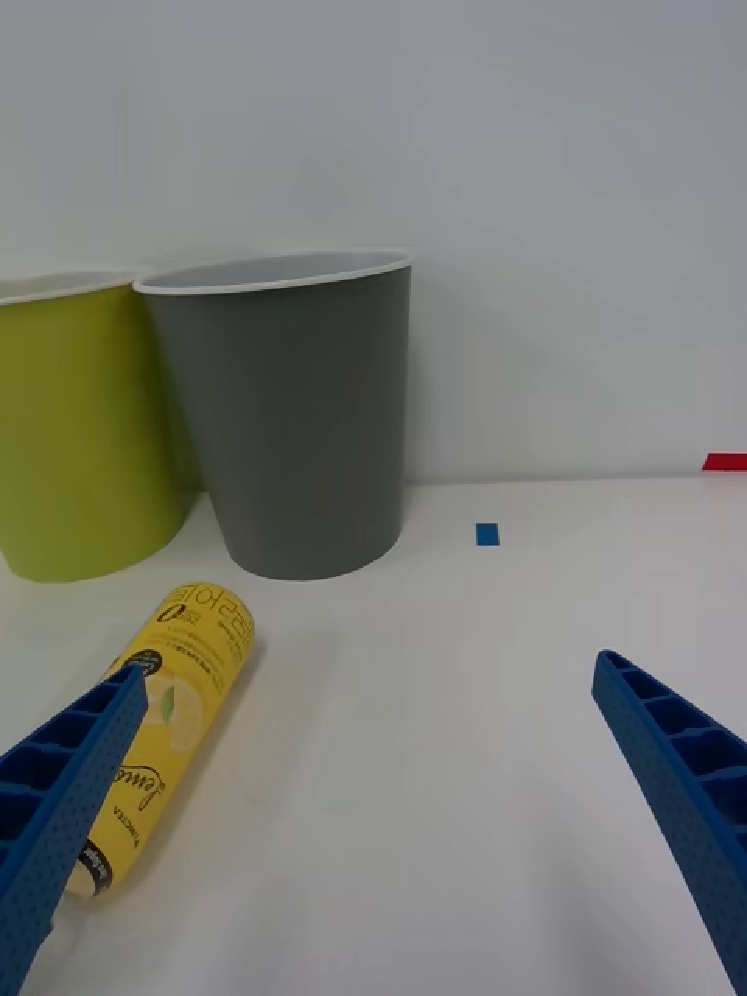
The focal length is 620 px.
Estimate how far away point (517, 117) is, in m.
0.482
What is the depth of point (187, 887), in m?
0.275
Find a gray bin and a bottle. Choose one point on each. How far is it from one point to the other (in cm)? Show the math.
Gray bin: at (294, 402), depth ≈ 40.6 cm
Bottle: at (190, 655), depth ≈ 33.2 cm
Gap across the image ≈ 15.7 cm
Depth gap = 40.6 − 33.2 = 7.4 cm
Total distance = √(gap across the image² + depth gap²) = √(15.7² + 7.4²) = 17.4 cm
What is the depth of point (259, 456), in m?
0.430
